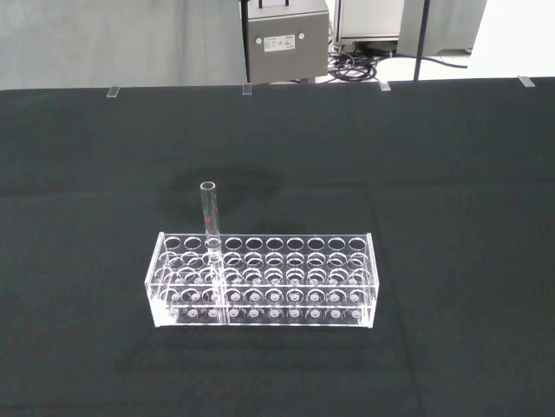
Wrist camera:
> what is distance of the tube located at (x=208, y=213) to the camera
Answer in cm.
58.3 cm.
> How far from the camera would you say the rack located at (x=264, y=278) is? Answer in cm.
59.7 cm.
> What's the camera depth reading for point (x=14, y=55)? Answer in cm.
131.8 cm.
> Of point (x=68, y=367) and point (x=533, y=70), which sits deeper in the scene?
Point (x=533, y=70).
> Verify: point (x=252, y=233) has smaller depth from the camera than point (x=473, y=360).
Nope.
> How far do you reckon point (x=14, y=55) is from the tube located at (x=208, y=213)? Answer in cm.
101.0 cm.
> What is the direct line distance between point (x=533, y=70) and the rack located at (x=264, y=278)? Answer in cm.
157.6 cm.
